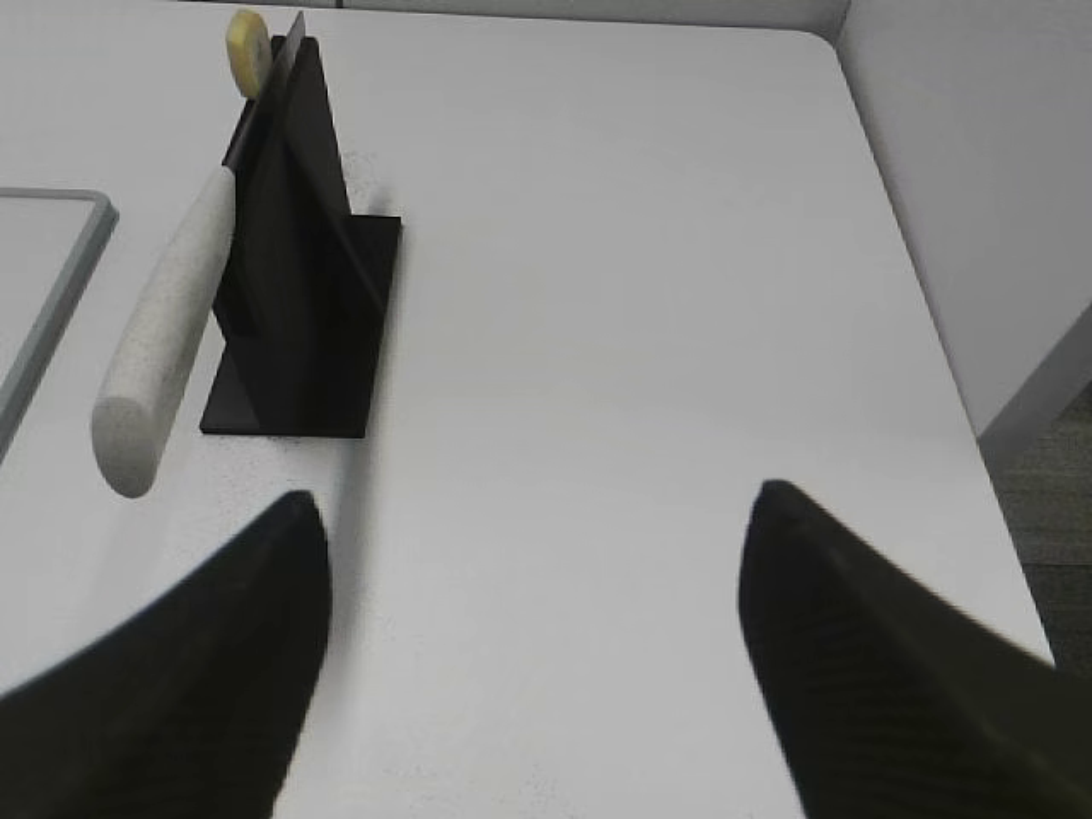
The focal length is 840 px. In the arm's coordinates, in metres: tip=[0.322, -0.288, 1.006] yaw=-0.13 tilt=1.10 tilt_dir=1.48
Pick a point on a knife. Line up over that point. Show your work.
Knife: pixel (162, 350)
Spot straight below the gripper: below the picture
Error right in the picture ≈ -0.115 m
Error up in the picture ≈ 0.109 m
Picture right, in the arm's axes = (cos(yaw), sin(yaw)) = (cos(-0.13), sin(-0.13)) = (0.992, -0.130)
Picture up, in the arm's axes = (-sin(yaw), cos(yaw)) = (0.130, 0.992)
Move = error right * picture right + error up * picture up = -0.115 * (0.992, -0.130) + 0.109 * (0.130, 0.992) = (-0.100, 0.123) m
Goal = tip + move = (0.322, -0.288) + (-0.100, 0.123) = (0.222, -0.165) m
Distance to move = sqrt((-0.100)^2 + 0.123^2) = 0.159 m
Lined up to begin with (within 0.02 m)? 0.159 >= 0.02, so no
